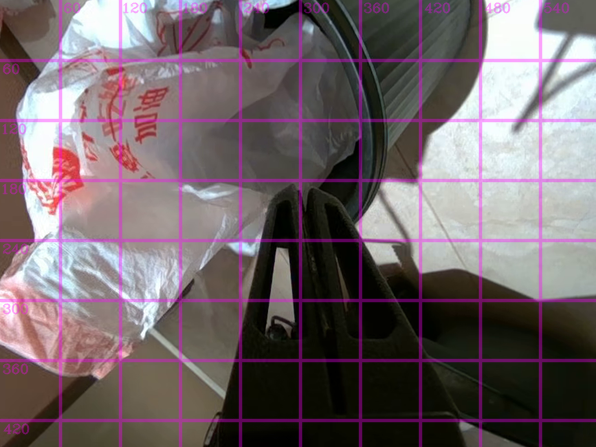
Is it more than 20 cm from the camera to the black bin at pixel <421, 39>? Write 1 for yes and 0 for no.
1
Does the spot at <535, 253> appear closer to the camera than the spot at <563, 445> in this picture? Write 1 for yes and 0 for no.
0
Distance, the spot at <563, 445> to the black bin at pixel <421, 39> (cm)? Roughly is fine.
42
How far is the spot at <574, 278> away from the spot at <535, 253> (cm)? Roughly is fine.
5
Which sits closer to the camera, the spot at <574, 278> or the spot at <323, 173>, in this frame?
spot at <323, 173>
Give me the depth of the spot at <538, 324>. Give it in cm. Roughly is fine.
63
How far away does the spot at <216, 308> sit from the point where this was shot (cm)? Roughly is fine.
103
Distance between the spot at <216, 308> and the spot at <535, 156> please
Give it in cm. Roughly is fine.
74
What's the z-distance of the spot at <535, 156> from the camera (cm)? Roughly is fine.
52
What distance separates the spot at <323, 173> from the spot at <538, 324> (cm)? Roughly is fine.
44
